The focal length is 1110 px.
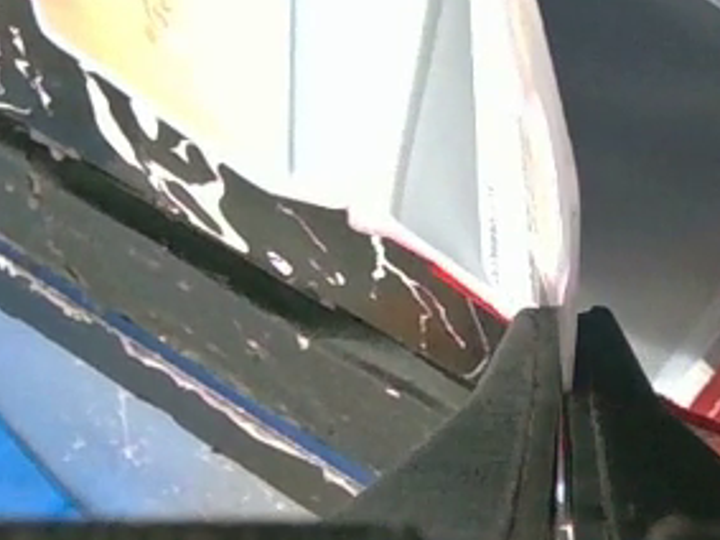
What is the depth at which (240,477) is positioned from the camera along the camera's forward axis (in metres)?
0.415

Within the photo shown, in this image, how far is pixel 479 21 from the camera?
140 mm

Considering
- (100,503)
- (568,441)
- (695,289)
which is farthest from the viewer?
(100,503)

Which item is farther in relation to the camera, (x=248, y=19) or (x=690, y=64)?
(x=248, y=19)

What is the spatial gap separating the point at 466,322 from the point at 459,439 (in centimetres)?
11.7

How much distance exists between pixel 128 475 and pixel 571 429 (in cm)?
47.6

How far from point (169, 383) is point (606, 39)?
0.273 m

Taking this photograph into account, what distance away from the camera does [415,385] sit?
27.2 cm

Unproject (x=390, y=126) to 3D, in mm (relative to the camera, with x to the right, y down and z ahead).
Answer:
(5, -22, 168)

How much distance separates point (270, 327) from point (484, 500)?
0.217 m

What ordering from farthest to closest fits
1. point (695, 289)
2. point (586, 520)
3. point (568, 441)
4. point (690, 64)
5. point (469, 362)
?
point (469, 362), point (695, 289), point (690, 64), point (568, 441), point (586, 520)

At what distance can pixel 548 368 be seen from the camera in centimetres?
11.6

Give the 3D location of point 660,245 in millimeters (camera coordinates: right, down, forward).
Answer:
(42, -3, 150)

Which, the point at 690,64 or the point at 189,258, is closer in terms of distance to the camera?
the point at 690,64

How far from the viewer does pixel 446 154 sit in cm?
16.6

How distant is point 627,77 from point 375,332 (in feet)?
0.470

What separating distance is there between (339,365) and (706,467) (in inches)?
8.00

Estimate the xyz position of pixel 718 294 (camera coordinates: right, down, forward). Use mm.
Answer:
(50, 4, 148)

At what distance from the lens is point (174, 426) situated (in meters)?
0.422

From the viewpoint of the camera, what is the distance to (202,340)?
339mm

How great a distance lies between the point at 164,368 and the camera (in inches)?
14.38

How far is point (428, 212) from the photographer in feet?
0.594
